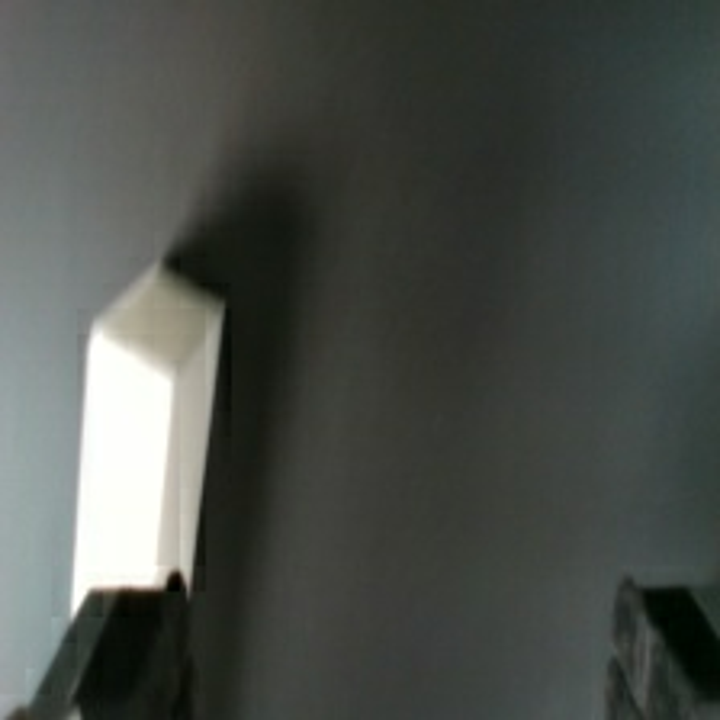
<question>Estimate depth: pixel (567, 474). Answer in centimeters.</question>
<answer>14.4 cm</answer>
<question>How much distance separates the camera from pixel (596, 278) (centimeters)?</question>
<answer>13.3 cm</answer>
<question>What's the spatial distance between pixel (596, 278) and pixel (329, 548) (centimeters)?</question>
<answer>8.7 cm</answer>
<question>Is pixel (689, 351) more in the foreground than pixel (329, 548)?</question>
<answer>yes</answer>
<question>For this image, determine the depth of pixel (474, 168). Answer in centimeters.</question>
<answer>13.1 cm</answer>
